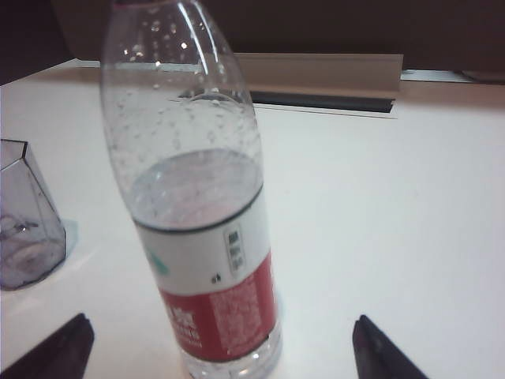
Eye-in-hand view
Could you work out how far sideways the hand has to go to line up with the bottle seen at (x=183, y=136)? I need it in mm.
=> left by 19 millimeters
How far in front of the tool tip does the bottle seen at (x=183, y=136) sit along the gripper's axis, ignoring sideways offset? I need it in mm.
=> 59 millimeters
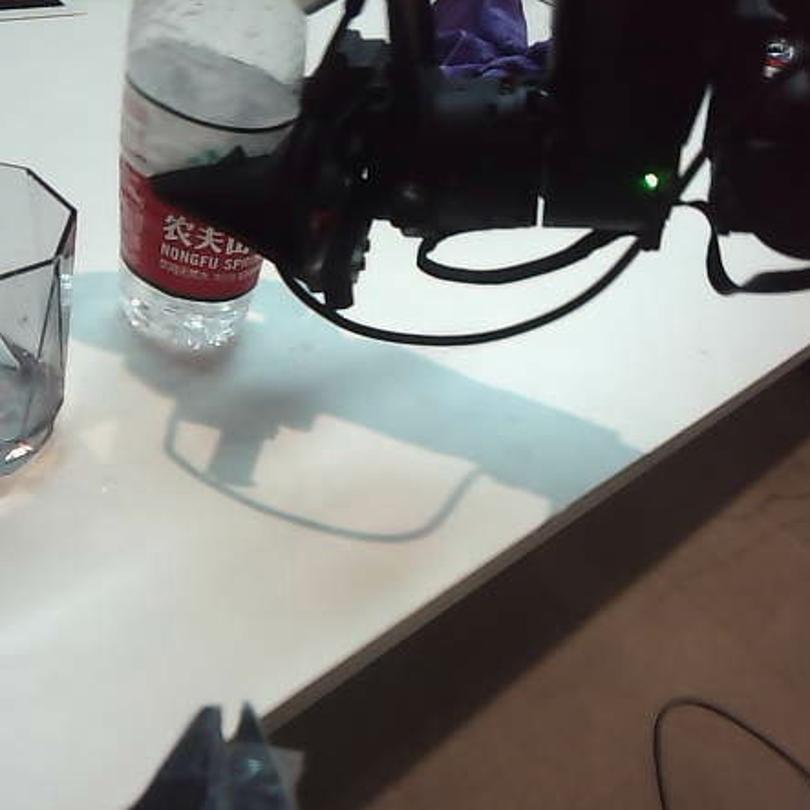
Could you work out how far sideways the hand has to go to line up with the bottle seen at (x=216, y=31)? I need it in mm.
=> left by 26 millimeters
How far in front of the tool tip does the bottle seen at (x=216, y=31) sit along the gripper's axis, ignoring sideways offset? I need it in mm.
=> 260 millimeters
